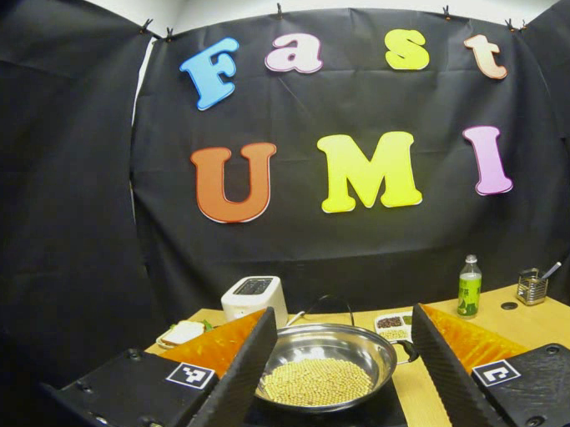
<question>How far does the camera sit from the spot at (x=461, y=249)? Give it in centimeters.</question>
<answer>76.6 centimeters or so.</answer>
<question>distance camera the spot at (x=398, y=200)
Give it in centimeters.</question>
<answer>Close to 82.7 centimeters.</answer>
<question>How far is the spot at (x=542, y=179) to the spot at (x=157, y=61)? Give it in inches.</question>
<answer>Just about 66.8 inches.</answer>
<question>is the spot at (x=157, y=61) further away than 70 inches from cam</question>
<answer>No</answer>
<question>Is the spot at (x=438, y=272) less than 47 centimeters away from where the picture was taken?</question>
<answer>No</answer>
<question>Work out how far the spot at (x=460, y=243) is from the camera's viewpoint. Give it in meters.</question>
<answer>Somewhere near 0.766 meters.</answer>
